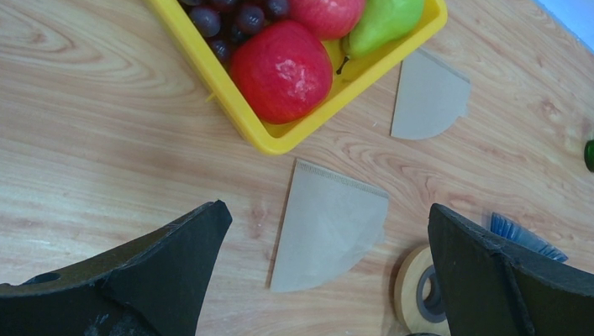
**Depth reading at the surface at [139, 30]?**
11.2 inches.

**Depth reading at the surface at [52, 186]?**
10.1 inches.

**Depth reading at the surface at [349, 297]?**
13.8 inches.

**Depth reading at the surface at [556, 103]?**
21.3 inches.

